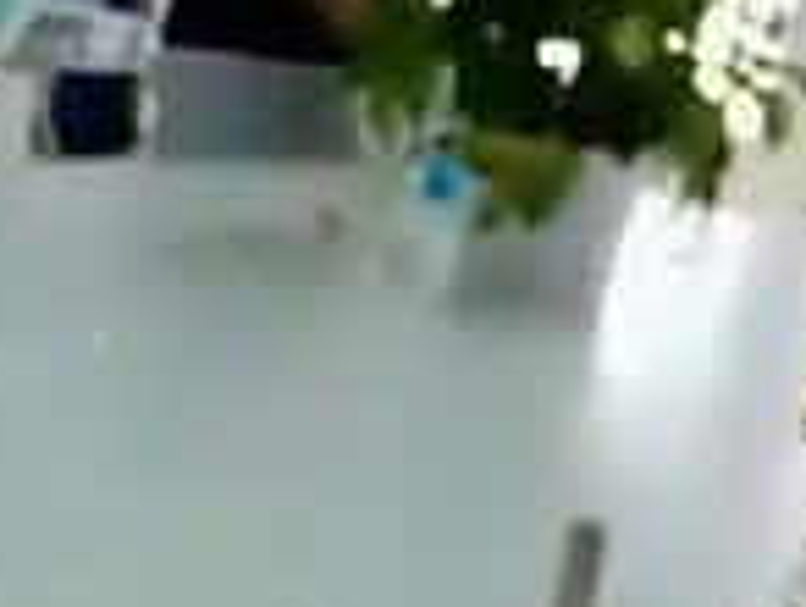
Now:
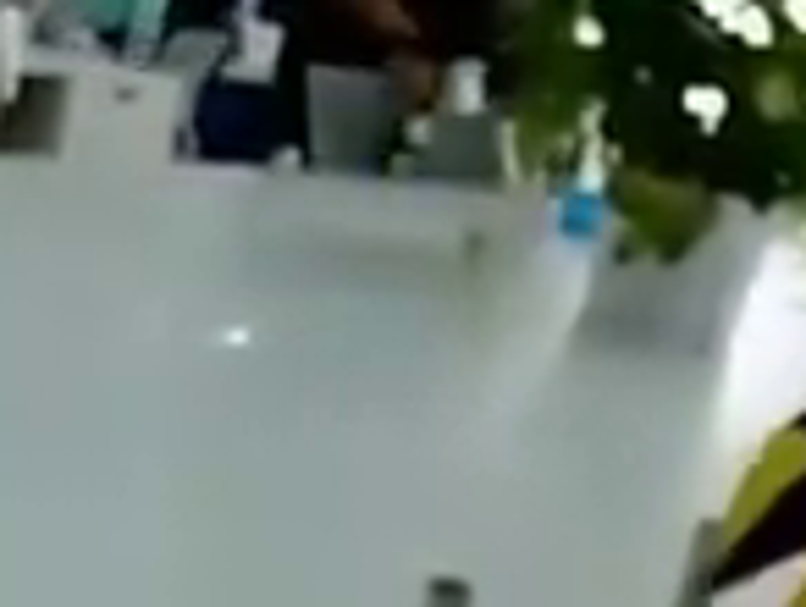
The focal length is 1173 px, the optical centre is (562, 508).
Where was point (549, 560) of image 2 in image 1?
[425, 570]
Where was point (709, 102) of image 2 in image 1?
[564, 54]
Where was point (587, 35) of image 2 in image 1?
out of view
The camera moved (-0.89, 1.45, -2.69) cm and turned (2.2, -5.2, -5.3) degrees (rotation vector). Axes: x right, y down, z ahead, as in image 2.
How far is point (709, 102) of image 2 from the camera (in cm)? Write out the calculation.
Match in image 1: (564, 54)
Lens distortion: too large to triangulate
Estimated depth: about 88.2 cm
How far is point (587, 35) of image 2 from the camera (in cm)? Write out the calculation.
Match in image 1: out of view, so can't triangulate
Estimated depth: about 91.2 cm
